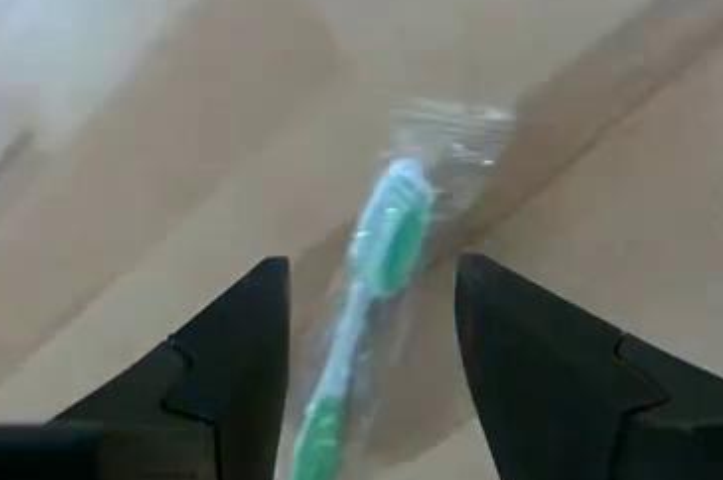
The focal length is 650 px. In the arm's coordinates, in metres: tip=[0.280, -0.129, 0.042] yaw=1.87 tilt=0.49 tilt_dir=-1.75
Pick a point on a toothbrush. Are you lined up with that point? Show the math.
Toothbrush: at (394, 223)
Spot straight below the gripper: (457, 229)
Offset right in the picture ≈ -0.013 m
Offset up in the picture ≈ 0.001 m
Picture right, in the arm's axes = (cos(yaw), sin(yaw)) = (cos(1.87), sin(1.87)) = (-0.295, 0.956)
Picture up, in the arm's axes = (-sin(yaw), cos(yaw)) = (-0.956, -0.295)
Move = offset right × picture right + offset up × picture up = -0.013 × (-0.295, 0.956) + 0.001 × (-0.956, -0.295) = (0.003, -0.013) m
Target = tip + move = (0.280, -0.129) + (0.003, -0.013) = (0.283, -0.142) m
Distance to move = √(0.003² + (-0.013)²) = 0.013 m
Lined up (within 0.02 m)? 0.013 < 0.02, so yes
